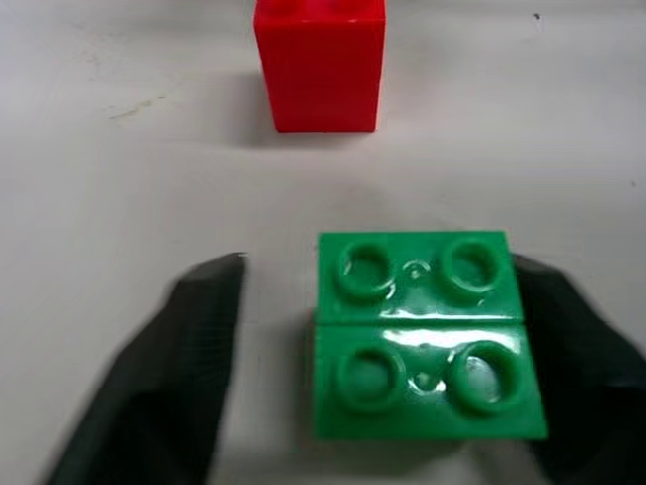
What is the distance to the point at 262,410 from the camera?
8.2cm

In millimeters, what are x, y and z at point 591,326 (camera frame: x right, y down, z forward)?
(51, 16, 74)

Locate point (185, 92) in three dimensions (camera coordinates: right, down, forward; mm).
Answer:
(-45, -49, 128)

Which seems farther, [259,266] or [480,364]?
[259,266]

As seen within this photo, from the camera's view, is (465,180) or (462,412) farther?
(465,180)

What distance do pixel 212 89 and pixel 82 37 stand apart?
6.0cm

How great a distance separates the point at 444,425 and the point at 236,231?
0.067 meters

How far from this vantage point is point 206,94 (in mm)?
127

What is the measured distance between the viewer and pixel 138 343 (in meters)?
0.069

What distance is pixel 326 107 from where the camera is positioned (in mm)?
108

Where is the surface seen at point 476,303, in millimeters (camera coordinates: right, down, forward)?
(27, 11, 70)

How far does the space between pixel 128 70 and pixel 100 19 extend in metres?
0.031

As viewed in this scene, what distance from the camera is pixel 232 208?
10.8 centimetres

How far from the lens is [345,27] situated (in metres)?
0.086

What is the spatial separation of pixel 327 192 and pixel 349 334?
0.165ft

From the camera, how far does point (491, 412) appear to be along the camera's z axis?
0.062 meters

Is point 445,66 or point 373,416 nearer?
point 373,416

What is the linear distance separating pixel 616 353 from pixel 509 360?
2.2cm

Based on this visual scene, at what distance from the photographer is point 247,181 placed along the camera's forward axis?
0.111 m

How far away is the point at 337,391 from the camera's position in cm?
6.3

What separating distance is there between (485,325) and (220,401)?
50mm
